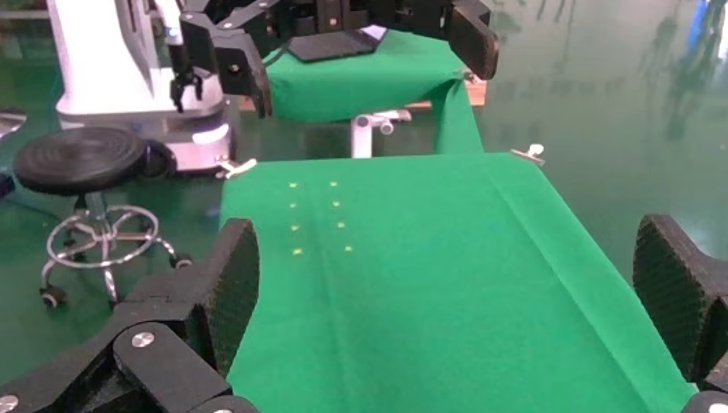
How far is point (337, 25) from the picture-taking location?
1.068 ft

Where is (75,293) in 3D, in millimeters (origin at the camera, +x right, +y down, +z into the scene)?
(-793, 241, 1715)

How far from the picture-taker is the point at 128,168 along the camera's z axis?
1.499m

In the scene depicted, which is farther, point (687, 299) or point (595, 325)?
point (595, 325)

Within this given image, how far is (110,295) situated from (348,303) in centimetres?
115.4

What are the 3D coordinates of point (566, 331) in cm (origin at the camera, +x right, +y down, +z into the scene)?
(24.6, 15.2, 71.5)

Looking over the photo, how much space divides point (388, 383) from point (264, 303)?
0.200 meters

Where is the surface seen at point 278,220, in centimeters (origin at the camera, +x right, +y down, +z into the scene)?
(-12.8, 2.2, 92.9)

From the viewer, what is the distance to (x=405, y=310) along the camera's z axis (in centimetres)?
75.5

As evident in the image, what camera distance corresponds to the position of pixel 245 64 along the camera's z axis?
268mm

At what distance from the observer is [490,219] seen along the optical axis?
91.2 cm

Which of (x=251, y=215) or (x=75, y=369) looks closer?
(x=75, y=369)

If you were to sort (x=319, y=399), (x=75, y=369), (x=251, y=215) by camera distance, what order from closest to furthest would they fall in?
(x=75, y=369) → (x=319, y=399) → (x=251, y=215)

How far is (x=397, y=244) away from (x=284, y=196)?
227mm

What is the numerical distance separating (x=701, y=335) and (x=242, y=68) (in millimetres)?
218

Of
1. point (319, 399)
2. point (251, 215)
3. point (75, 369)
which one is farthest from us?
point (251, 215)

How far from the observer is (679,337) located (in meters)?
0.124

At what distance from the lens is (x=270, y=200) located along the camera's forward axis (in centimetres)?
98.2

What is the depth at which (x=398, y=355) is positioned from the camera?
694 millimetres

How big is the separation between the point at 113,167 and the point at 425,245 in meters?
0.930

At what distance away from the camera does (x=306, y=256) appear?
84.9cm

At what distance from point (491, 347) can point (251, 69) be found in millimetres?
526
